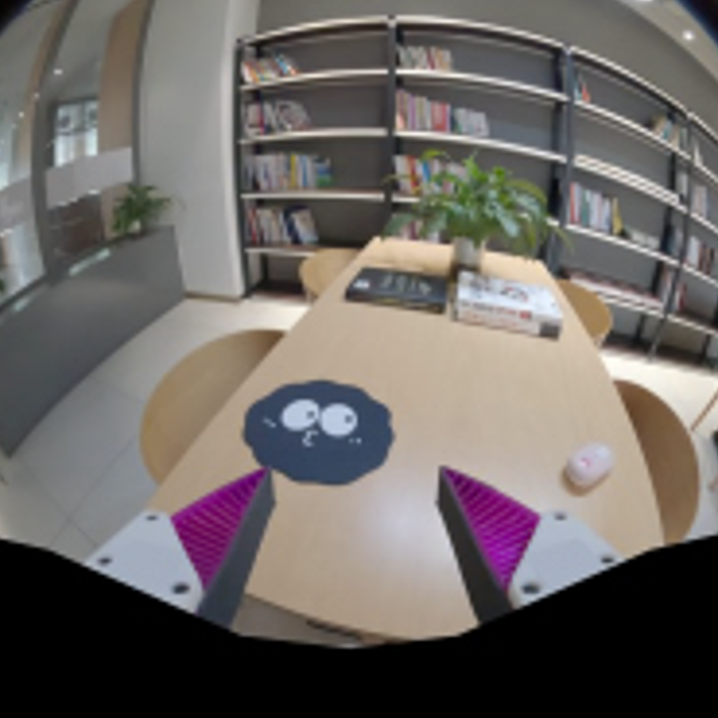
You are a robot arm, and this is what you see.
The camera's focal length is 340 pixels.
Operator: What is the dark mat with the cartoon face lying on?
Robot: It is lying on the wooden table.
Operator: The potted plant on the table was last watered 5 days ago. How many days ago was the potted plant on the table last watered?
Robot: It was last watered 5 days ago.
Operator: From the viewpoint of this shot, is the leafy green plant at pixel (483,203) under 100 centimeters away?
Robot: yes
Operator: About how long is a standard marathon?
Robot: About 42 kilometres
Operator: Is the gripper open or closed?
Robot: The gripper is open.
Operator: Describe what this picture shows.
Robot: A gripper with purple-lined fingers is held over a light wooden table with a dark cartoon-face mat, a mouse, books and a potted plant, with bookshelves behind it.
